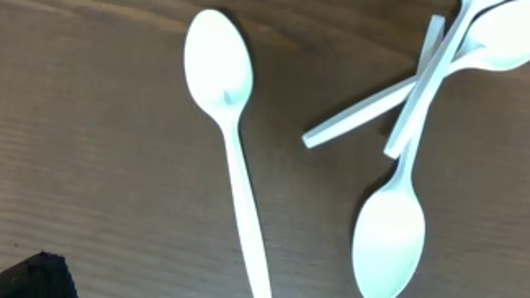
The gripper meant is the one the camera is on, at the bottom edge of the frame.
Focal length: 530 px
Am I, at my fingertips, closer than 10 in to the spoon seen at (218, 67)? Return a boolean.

true

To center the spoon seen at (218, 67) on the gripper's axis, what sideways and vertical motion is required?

2.1 in left, 1.8 in down

